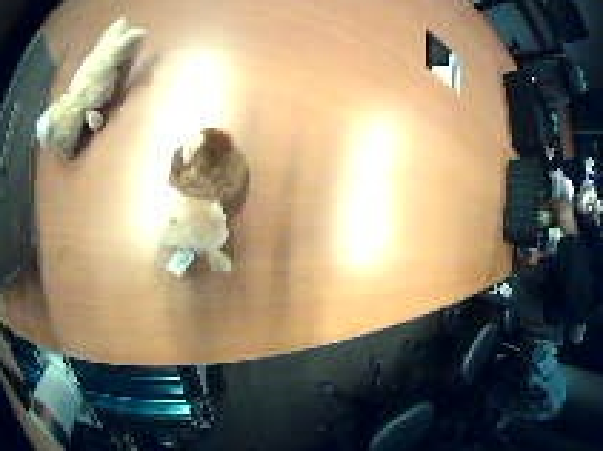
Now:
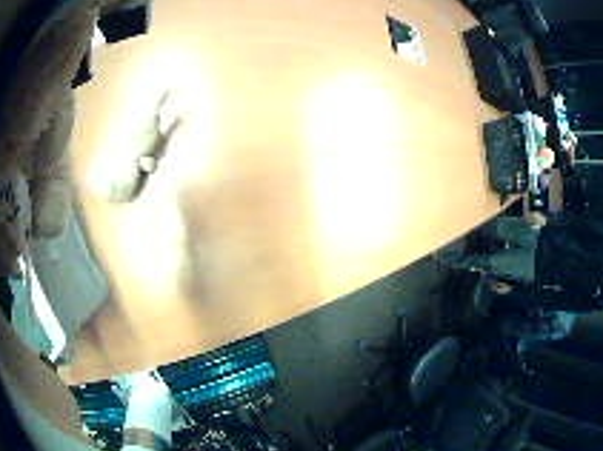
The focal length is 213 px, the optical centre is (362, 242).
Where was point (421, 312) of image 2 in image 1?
[400, 367]
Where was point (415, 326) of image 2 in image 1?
[390, 381]
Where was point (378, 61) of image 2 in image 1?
[408, 75]
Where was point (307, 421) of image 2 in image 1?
[249, 450]
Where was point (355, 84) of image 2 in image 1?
[372, 87]
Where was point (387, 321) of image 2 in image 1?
[361, 368]
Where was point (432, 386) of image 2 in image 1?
[395, 450]
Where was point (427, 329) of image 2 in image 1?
[402, 386]
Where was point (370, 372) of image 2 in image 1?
[329, 419]
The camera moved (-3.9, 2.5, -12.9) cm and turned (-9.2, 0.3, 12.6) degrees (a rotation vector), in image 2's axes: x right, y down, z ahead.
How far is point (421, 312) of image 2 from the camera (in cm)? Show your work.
In image 1: (400, 367)
Lens distortion: too large to triangulate
Estimated depth ≈ 193.7 cm
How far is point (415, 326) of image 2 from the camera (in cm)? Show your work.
In image 1: (390, 381)
Lens distortion: too large to triangulate
Estimated depth ≈ 190.5 cm
